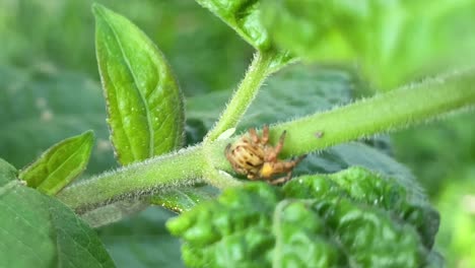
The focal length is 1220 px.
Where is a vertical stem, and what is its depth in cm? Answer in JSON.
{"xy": [243, 94], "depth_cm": 16.1}
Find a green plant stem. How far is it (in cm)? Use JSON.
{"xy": [138, 181], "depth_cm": 15.9}
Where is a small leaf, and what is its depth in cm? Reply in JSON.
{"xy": [136, 89], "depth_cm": 16.6}
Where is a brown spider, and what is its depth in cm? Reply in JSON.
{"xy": [260, 157], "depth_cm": 14.9}
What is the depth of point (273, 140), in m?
0.149
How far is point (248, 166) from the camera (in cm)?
14.9
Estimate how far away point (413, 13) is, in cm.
10.6
